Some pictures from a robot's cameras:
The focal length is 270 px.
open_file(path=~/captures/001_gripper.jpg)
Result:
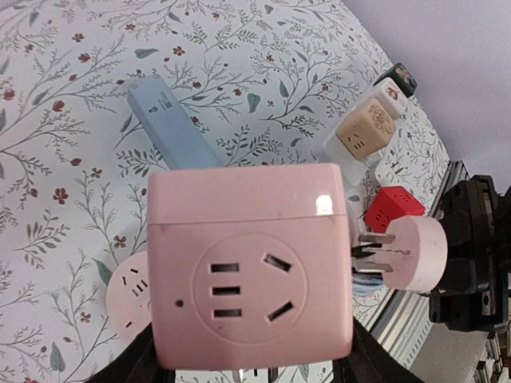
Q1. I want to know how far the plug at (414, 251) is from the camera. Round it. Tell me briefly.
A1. Roughly 0.10 meters.

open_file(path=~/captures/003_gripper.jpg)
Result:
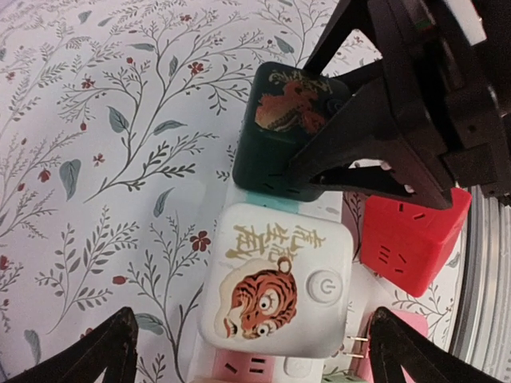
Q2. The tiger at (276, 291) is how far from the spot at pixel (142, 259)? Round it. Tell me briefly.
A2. Close to 0.11 meters.

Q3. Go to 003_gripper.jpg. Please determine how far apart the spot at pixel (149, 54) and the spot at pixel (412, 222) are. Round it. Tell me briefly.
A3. Just about 0.27 meters.

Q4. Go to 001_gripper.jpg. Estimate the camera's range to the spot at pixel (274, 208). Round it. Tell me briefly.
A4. 0.07 meters.

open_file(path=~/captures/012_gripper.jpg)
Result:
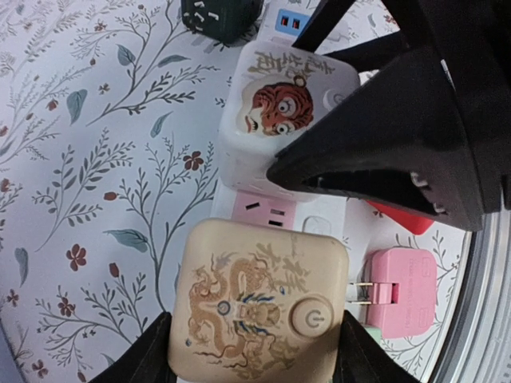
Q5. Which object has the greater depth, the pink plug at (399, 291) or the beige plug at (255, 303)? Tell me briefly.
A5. Probably the pink plug.

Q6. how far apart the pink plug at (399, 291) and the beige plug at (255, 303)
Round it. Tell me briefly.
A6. ~0.13 meters

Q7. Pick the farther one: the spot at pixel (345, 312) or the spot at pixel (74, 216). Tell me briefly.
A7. Looks like the spot at pixel (74, 216).

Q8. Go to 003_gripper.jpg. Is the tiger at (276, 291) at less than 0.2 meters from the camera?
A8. yes

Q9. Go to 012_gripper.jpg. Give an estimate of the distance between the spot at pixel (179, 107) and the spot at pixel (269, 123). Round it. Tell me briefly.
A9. Approximately 0.12 meters.

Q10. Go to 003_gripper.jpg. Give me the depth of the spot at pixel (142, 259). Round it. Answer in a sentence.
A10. The depth is 0.17 meters.

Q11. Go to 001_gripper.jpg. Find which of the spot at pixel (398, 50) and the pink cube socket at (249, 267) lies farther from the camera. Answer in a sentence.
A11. I think the spot at pixel (398, 50).

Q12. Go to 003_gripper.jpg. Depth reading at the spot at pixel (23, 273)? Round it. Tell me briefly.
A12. Close to 0.14 meters.

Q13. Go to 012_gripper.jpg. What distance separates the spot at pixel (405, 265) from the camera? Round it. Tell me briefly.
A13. Around 0.17 meters.

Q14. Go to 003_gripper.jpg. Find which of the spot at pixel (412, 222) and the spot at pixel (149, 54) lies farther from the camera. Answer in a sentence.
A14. The spot at pixel (149, 54) is deeper.

